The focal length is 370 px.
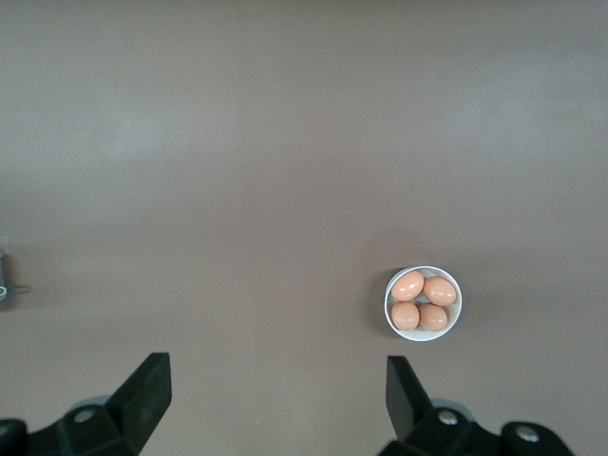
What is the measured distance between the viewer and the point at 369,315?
609 mm

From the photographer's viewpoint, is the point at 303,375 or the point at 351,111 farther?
the point at 303,375

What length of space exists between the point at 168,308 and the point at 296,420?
11.50 inches

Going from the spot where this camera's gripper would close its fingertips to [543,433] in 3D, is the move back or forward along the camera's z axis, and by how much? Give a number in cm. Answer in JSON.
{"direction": "back", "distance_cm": 7.0}

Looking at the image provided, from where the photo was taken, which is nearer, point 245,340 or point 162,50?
point 162,50

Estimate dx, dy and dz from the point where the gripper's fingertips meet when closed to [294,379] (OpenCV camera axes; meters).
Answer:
(-0.009, 0.195, 0.458)

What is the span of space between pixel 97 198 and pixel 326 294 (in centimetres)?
39.4

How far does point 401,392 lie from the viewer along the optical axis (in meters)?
0.123

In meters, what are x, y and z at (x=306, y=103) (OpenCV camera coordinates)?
(0.000, -0.192, 0.559)

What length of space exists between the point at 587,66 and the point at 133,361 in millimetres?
863

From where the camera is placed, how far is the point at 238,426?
0.632m

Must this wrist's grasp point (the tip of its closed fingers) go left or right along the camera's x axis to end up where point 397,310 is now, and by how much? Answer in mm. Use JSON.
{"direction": "right", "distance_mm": 153}

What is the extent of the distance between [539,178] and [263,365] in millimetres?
543

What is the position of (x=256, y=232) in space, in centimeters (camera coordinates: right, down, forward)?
(-7.9, 0.4, 58.5)

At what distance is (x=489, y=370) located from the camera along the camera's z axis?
0.628 meters

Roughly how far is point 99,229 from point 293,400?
426 millimetres

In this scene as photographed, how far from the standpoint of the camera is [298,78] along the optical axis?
553mm

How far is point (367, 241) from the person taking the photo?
0.592 meters

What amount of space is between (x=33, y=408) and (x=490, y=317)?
0.787m

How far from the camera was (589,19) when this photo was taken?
1.807ft

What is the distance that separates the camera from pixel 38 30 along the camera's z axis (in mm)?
535

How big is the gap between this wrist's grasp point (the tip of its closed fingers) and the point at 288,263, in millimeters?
430

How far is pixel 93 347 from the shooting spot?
1.987ft

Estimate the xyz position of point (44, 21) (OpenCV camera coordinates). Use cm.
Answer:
(-38.3, -30.4, 53.4)
